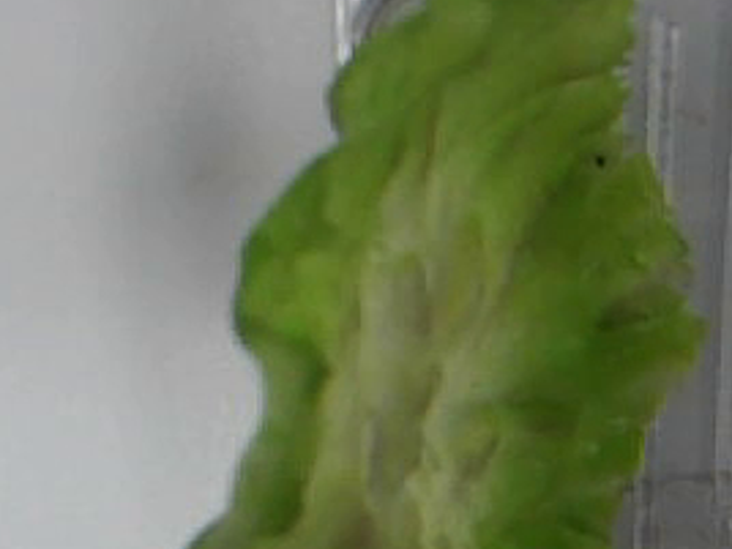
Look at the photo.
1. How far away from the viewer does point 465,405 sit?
3.9 inches
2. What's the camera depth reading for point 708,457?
7.3 inches
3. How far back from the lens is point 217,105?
6.8 inches
